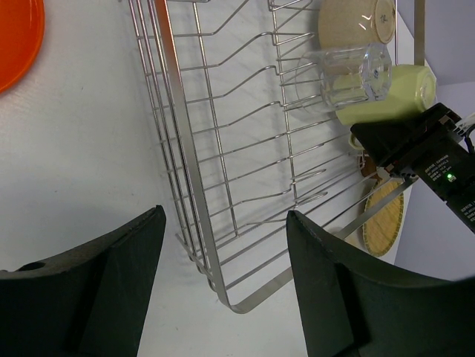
### I want a half-size crop that excludes the speckled bowl located at (349, 22). Which half do I discard, right or left?
right

### Is a left pan the correct fix for the orange plate located at (22, 16) being off-centre?
yes

